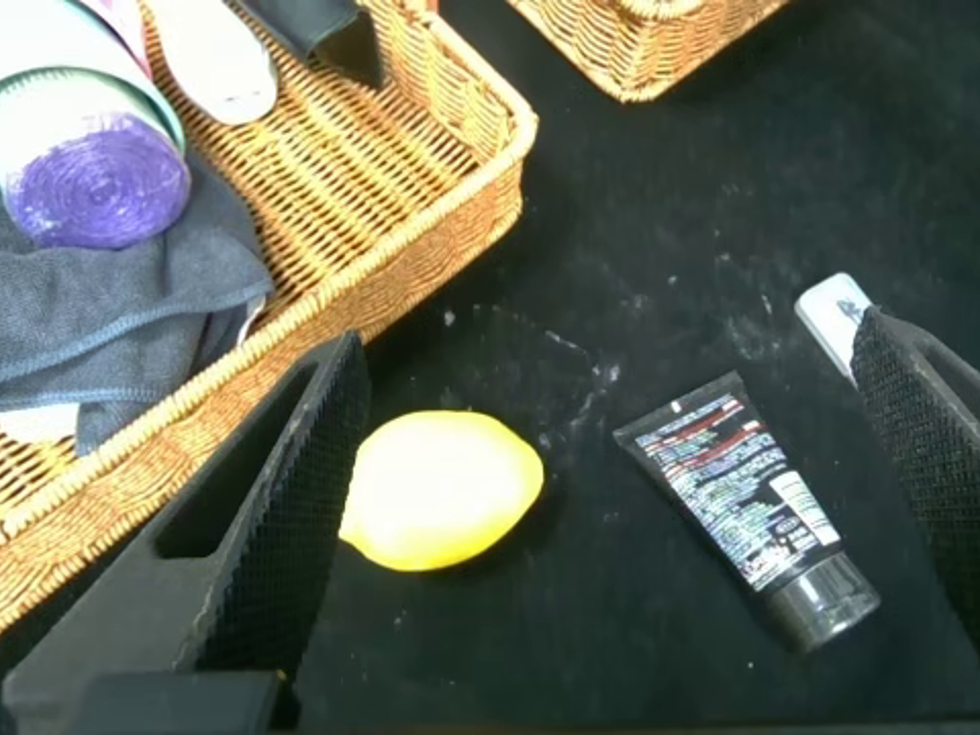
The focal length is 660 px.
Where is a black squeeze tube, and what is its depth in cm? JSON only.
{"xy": [699, 442], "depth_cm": 32.6}
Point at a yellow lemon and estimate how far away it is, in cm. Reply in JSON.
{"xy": [444, 488], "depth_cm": 26.2}
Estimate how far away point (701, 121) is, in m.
0.416
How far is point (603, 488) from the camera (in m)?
0.324
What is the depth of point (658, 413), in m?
0.340
